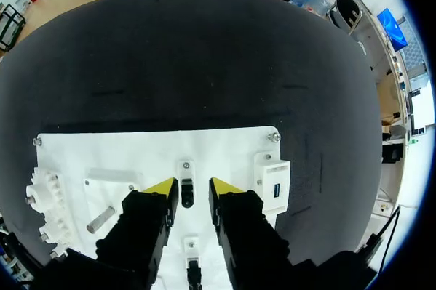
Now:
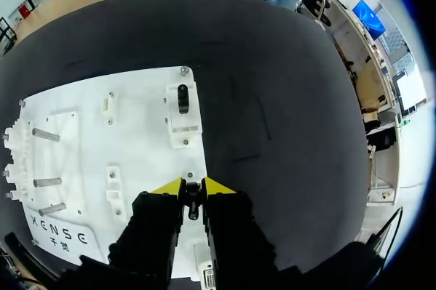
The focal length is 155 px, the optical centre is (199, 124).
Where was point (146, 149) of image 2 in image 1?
hidden
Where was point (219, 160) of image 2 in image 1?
[286, 218]
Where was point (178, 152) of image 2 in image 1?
hidden
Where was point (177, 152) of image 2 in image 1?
hidden
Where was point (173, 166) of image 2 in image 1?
hidden
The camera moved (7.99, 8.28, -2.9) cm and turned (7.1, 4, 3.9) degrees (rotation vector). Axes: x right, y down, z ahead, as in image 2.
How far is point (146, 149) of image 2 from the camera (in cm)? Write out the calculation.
Match in image 1: hidden, so can't triangulate
Depth ~ 14.1 cm
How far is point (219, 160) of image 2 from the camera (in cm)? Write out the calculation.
Match in image 1: (286, 218)
Lens distortion: too large to triangulate
Depth ~ 15.5 cm
